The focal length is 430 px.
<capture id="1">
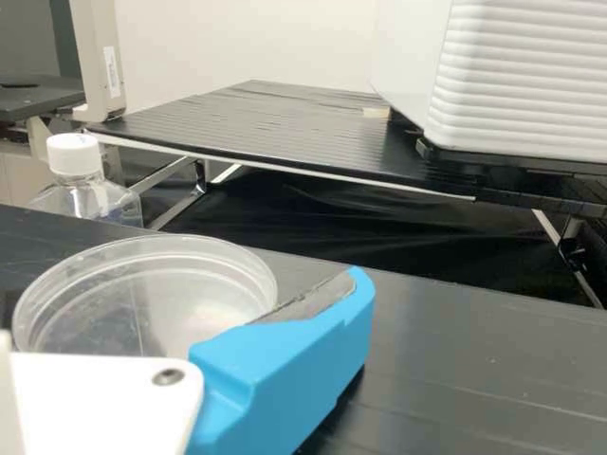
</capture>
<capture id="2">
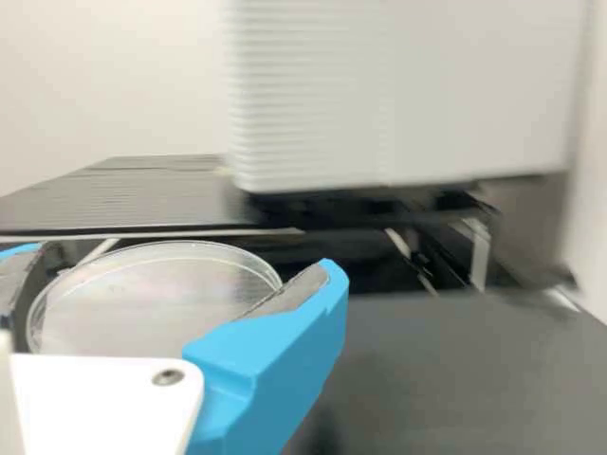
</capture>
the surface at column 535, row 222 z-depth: 47 cm
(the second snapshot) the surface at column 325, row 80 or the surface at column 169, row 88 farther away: the surface at column 169, row 88
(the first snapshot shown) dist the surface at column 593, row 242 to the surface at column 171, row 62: 95 cm
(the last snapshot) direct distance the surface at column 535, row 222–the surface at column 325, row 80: 29 cm
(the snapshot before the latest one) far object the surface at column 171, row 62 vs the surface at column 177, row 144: the surface at column 171, row 62
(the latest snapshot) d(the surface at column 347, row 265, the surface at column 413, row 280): 12 cm
